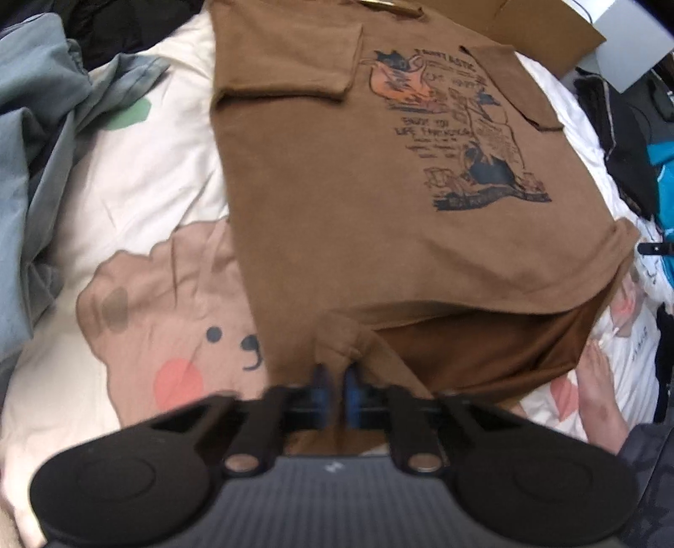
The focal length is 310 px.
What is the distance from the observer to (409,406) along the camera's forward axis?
0.085 m

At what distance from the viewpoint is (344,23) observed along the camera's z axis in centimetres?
28.9

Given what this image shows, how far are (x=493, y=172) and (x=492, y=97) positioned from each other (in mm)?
155

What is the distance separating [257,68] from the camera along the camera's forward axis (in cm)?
23.7

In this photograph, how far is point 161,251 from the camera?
0.622ft

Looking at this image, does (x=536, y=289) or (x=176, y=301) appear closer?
(x=176, y=301)

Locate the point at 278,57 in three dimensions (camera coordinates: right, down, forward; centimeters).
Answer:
(-5.6, -23.7, 24.9)

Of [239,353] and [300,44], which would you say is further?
[300,44]

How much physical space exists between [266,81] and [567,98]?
58.6cm

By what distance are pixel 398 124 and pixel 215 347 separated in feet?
0.805

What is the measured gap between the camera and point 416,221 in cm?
22.7

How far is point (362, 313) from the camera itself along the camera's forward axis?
198 mm

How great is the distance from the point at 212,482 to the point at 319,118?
267mm

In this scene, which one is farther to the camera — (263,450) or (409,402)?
(409,402)

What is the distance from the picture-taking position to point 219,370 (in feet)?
0.611

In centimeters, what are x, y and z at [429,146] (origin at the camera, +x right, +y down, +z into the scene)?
(8.8, -13.2, 25.5)

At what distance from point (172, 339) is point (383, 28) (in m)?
0.436

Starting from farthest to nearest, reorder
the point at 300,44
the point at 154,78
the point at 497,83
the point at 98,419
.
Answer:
the point at 497,83
the point at 300,44
the point at 154,78
the point at 98,419

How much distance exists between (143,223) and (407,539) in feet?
0.763

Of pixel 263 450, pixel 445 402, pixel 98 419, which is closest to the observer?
pixel 263 450

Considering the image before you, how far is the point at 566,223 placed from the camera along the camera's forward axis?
27.6cm

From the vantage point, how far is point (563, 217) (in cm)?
27.8

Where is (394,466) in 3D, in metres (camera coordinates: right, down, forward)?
(0.013, 0.037, 0.057)
